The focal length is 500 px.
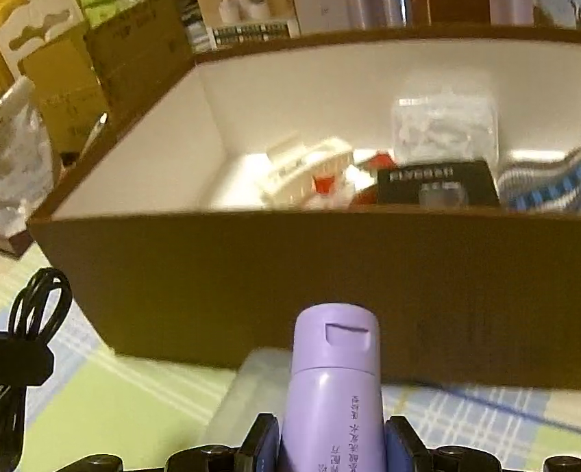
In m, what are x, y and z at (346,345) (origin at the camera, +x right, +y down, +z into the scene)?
(0.015, 0.030, 0.139)

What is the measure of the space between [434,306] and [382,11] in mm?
1392

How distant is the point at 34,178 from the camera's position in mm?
1108

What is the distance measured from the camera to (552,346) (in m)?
0.219

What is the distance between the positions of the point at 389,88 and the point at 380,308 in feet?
0.795

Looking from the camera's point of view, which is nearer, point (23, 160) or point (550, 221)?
point (550, 221)

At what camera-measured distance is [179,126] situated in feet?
1.413

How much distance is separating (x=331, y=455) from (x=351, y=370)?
0.083 ft

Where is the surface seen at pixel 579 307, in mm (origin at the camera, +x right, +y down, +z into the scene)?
(127, 29, 198)

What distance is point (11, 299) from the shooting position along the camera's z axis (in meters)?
0.433

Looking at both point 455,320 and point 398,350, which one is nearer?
point 455,320

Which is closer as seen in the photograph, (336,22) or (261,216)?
(261,216)

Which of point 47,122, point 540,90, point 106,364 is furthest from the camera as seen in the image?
point 47,122

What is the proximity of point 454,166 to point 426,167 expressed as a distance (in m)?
0.020

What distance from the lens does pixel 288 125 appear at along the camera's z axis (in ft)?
1.527

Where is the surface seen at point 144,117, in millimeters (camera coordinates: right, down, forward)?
(-113, -94, 383)

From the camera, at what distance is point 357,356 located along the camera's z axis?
0.138 meters

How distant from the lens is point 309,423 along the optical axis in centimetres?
12.6

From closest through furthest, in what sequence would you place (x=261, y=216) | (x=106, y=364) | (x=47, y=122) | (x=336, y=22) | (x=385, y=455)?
(x=385, y=455), (x=261, y=216), (x=106, y=364), (x=336, y=22), (x=47, y=122)

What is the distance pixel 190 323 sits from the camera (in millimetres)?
287

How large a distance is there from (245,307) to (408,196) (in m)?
0.131

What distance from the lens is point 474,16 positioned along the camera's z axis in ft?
1.508

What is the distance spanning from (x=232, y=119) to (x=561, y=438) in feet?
1.266
